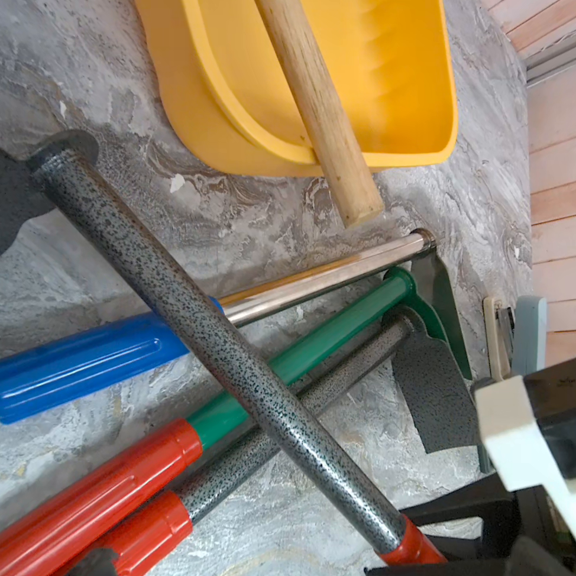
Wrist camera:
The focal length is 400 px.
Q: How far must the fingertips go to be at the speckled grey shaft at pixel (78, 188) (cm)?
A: 15.0 cm
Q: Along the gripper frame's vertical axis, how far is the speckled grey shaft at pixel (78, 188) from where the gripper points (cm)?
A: up 6.5 cm
